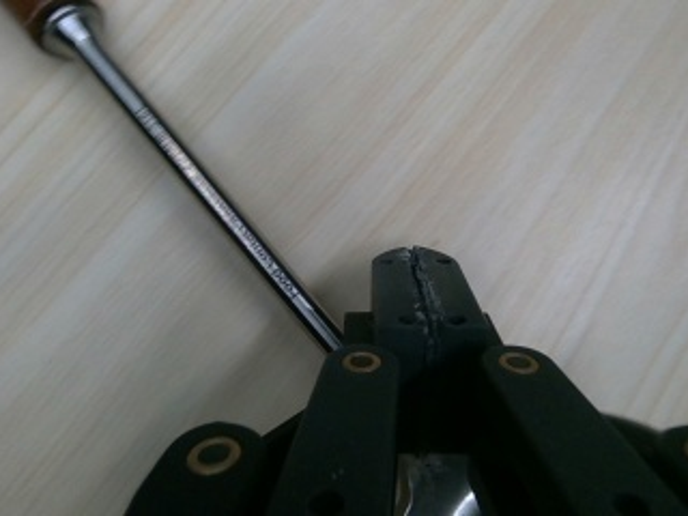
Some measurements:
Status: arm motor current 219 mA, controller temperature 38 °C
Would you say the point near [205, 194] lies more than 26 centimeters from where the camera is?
No
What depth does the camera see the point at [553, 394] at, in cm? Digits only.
6
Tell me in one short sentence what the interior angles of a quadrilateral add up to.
The interior angles of a quadrilateral add up to 360 degrees.
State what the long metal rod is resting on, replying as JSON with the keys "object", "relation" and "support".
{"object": "metal rod", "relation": "on", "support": "wood-grain surface"}
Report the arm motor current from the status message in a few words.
219 mA
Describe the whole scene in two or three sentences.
A dark gripper with brass-coloured rings at its joints reaches in from the bottom of the view over a pale surface with a wood-grain pattern. To the left, a shiny metal rod with lettering along it runs diagonally from a brown handle at the top left corner to behind the gripper.
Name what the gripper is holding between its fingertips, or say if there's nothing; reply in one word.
Nothing
